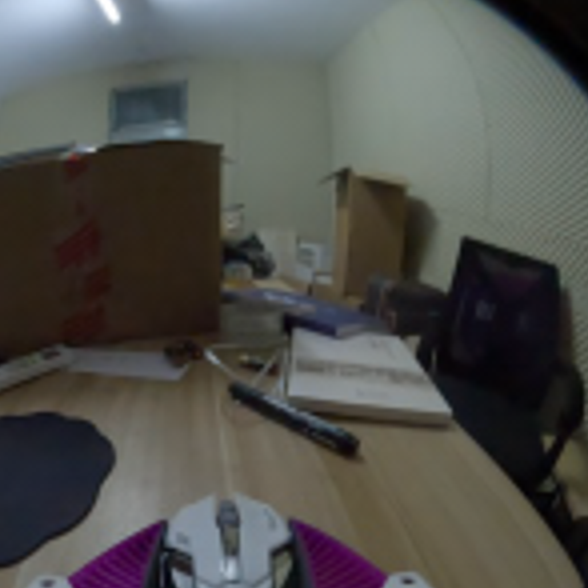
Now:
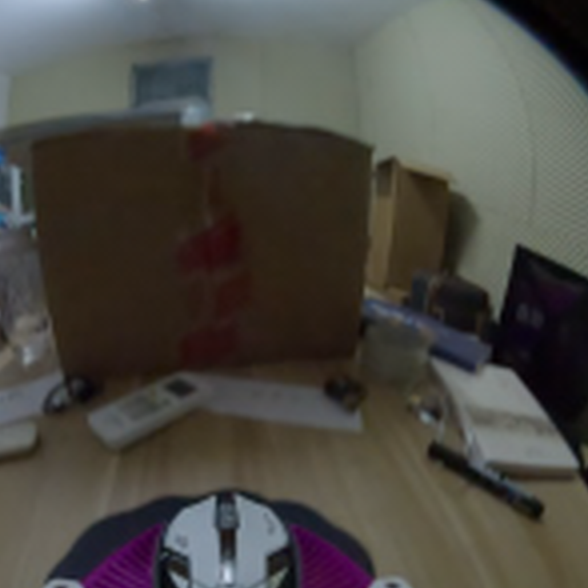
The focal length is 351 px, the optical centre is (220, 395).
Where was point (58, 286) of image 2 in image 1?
out of view
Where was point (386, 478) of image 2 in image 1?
[174, 409]
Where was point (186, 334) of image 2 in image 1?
[66, 316]
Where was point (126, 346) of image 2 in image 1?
[24, 328]
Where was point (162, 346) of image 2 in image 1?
[49, 327]
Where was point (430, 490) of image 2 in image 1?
[213, 419]
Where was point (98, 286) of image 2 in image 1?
[3, 282]
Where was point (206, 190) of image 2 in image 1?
[74, 203]
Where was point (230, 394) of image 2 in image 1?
[90, 359]
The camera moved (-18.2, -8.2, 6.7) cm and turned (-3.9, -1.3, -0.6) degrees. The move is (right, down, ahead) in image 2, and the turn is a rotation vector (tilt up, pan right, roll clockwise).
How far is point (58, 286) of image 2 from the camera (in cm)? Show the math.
Same point in image 1: out of view, so can't triangulate
Depth by eye ≈ 35.9 cm
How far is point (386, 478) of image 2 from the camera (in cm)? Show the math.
Same point in image 1: (174, 409)
Lens distortion: too large to triangulate
Depth by eye ≈ 27.6 cm
